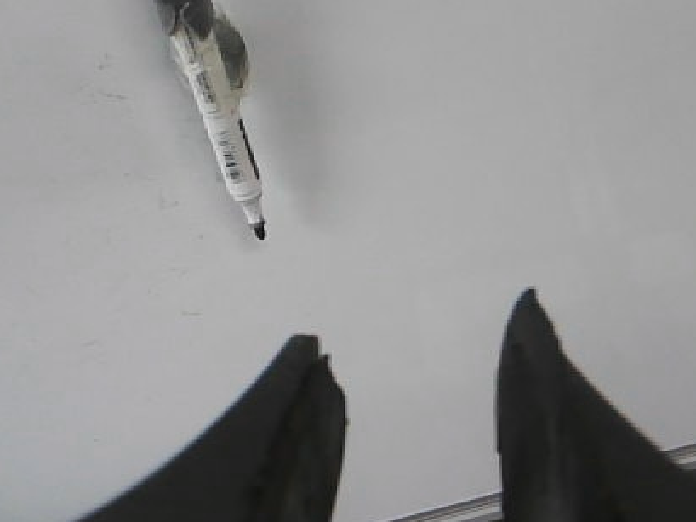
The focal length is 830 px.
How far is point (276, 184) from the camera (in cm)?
37.6
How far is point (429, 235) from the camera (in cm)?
40.1
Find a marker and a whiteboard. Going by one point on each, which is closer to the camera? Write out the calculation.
Marker: at (206, 45), depth ≈ 32.2 cm
Whiteboard: at (630, 75), depth ≈ 38.7 cm
Comparison: 32.2 < 38.7
Closer to the camera: marker
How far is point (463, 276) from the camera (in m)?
0.41
